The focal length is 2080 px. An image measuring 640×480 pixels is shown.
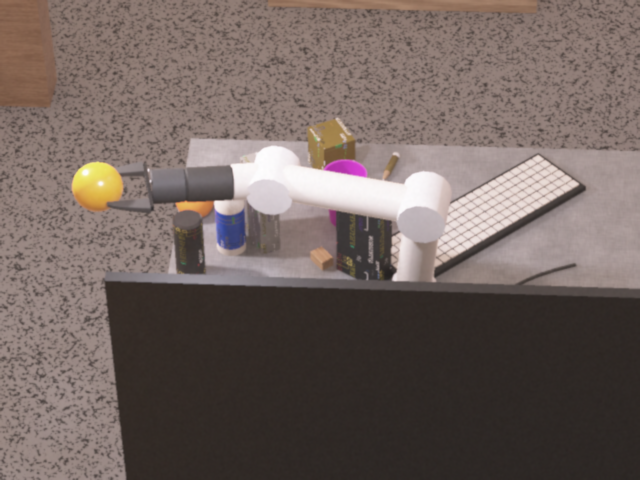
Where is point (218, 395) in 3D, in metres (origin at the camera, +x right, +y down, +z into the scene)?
(-0.158, 0.241, 3.233)

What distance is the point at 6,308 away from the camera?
485.0cm

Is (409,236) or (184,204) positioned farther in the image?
(184,204)

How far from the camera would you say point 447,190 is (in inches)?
132.53

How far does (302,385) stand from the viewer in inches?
126.28

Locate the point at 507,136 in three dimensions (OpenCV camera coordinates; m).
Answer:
(0.478, -0.264, 5.303)

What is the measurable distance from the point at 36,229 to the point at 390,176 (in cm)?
137.8

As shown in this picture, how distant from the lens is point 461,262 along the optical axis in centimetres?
376.9

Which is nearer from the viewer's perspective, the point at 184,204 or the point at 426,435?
the point at 426,435

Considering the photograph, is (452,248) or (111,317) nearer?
(111,317)

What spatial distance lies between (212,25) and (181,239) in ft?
6.851

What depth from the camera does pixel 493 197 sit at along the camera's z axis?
3883mm

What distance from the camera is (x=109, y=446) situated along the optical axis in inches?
178.06

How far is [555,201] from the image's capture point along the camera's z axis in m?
3.874

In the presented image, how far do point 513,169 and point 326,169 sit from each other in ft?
1.243

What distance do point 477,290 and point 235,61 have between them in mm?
2594

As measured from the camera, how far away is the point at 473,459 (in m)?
3.296
